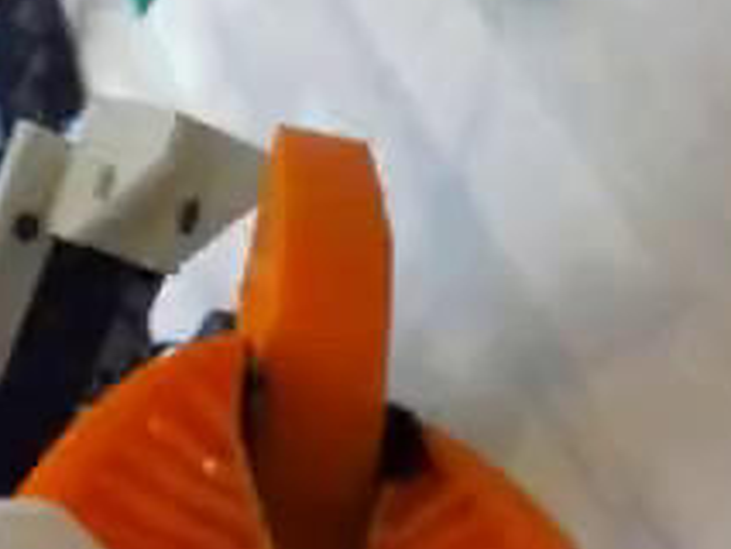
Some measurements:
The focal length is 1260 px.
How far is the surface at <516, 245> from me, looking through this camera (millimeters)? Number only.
451

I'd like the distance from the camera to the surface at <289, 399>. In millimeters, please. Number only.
188

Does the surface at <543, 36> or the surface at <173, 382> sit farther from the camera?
surface at <543, 36>

